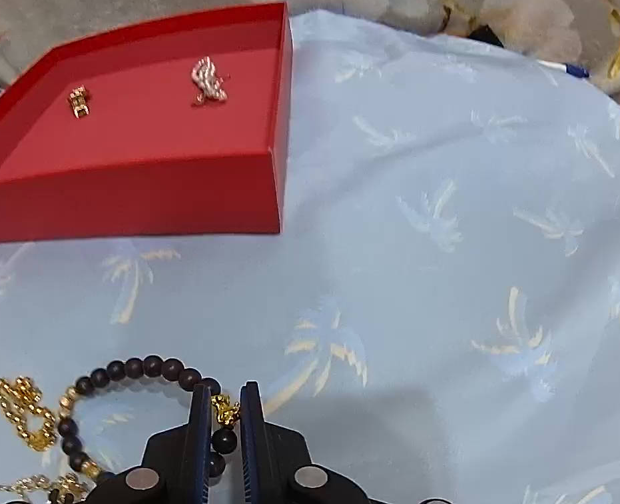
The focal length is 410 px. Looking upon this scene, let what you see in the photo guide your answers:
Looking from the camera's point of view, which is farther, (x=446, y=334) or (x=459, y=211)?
(x=459, y=211)

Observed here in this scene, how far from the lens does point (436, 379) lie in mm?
146

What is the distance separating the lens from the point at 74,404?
13.4 cm

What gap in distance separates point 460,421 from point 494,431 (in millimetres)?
14

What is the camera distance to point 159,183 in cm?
17.8

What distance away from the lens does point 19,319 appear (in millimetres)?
163

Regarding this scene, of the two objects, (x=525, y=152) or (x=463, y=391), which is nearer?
(x=463, y=391)

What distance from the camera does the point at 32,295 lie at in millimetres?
176

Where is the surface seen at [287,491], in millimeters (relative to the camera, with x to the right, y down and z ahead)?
(-3, 45, 69)

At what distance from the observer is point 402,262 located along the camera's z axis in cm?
19.2

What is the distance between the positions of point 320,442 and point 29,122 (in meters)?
0.363

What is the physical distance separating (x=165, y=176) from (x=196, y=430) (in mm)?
123

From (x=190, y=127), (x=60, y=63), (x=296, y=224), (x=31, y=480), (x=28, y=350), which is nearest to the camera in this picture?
(x=31, y=480)

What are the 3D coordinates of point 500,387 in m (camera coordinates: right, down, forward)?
(0.076, 0.049, 0.142)

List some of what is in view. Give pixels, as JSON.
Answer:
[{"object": "dark beaded bracelet", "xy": [130, 373]}]

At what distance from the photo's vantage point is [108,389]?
0.140 m

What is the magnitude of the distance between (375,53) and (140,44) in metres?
0.220

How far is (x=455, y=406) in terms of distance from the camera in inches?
5.41
